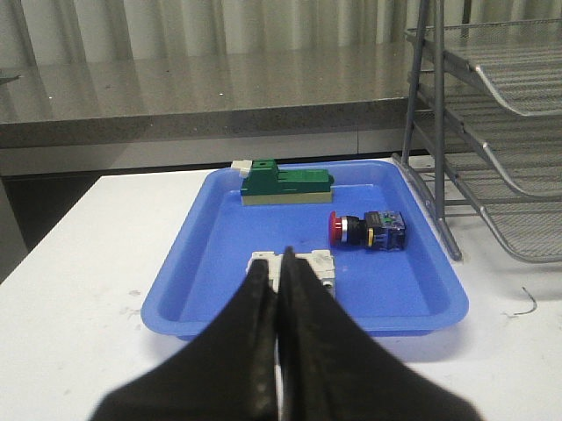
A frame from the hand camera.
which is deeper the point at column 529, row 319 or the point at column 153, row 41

The more distant is the point at column 153, row 41.

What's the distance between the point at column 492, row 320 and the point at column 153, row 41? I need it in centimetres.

That's roughly 113.2 cm.

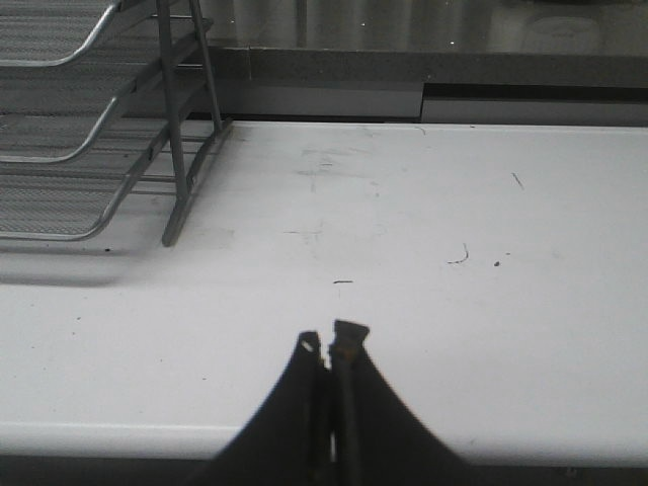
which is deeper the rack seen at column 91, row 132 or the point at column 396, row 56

The more distant is the point at column 396, row 56.

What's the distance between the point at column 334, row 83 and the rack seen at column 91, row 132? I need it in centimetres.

That's roughly 37.6 cm.

